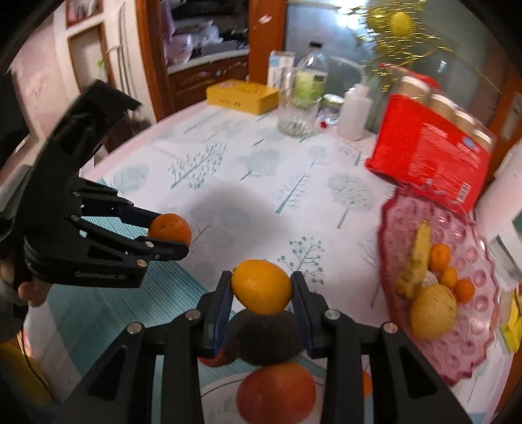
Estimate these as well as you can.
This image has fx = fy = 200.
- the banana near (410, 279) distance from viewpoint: 0.146 m.
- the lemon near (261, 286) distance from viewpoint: 0.099 m.
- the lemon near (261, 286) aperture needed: 0.035 m.
